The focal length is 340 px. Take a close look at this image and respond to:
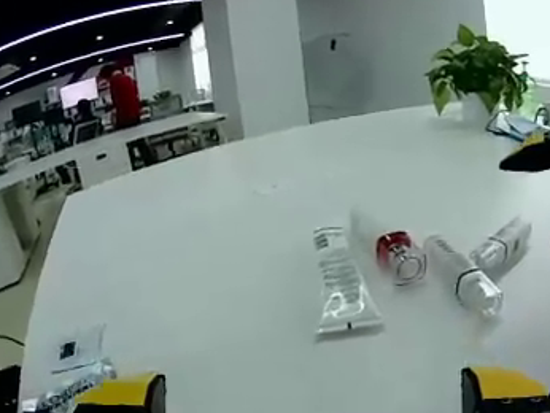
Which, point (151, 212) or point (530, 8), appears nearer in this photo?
point (151, 212)

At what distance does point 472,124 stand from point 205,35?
3.00 m

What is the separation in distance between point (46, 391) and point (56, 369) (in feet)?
0.10

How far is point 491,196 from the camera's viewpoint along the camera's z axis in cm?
47.9

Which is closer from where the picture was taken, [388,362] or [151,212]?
[388,362]

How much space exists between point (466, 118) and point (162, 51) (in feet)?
19.03

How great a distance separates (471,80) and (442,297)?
2.990 ft

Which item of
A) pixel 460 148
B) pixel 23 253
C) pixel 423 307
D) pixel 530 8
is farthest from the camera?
pixel 23 253

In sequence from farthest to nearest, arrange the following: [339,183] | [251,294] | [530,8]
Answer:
[530,8], [339,183], [251,294]

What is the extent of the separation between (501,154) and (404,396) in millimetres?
724

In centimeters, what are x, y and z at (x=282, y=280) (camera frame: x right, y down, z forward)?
(0.7, 8.2, 36.7)

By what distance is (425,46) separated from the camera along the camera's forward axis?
244.3 cm

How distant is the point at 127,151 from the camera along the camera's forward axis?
2.22 m

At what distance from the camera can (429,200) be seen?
497 mm

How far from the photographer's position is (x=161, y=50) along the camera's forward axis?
17.826 feet

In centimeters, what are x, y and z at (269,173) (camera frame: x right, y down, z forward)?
(-1.3, -7.3, 74.8)

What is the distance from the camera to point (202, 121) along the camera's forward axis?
263.5 centimetres

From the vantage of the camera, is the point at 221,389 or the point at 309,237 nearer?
the point at 221,389

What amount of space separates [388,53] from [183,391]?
3.22 m

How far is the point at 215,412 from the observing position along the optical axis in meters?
0.21

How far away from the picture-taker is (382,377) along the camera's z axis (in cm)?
22.3

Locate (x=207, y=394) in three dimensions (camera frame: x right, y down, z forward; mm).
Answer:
(-57, 147, 232)

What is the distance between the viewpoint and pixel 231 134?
10.638 ft
